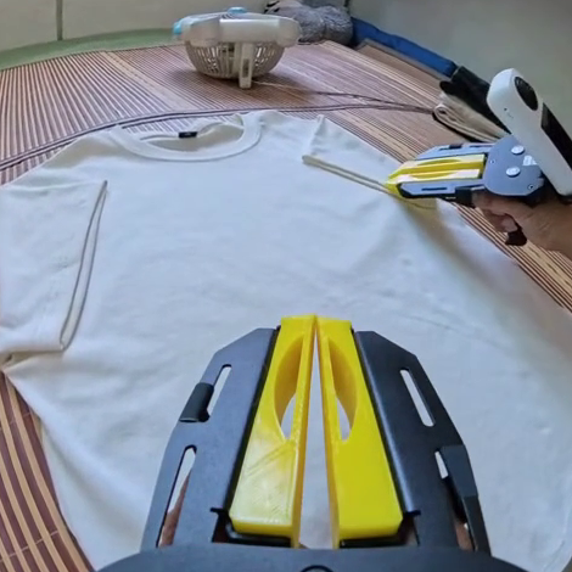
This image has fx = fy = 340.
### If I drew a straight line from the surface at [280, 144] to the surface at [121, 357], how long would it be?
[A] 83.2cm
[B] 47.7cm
B

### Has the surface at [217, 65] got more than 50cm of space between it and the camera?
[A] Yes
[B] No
A

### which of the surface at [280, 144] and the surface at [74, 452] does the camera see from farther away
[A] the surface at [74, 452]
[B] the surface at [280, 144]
B

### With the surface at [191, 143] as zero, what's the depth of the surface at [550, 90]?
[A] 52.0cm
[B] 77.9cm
B

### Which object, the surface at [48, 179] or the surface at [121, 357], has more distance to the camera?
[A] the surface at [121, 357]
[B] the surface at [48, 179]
B

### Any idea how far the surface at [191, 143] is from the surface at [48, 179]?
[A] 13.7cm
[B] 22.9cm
B

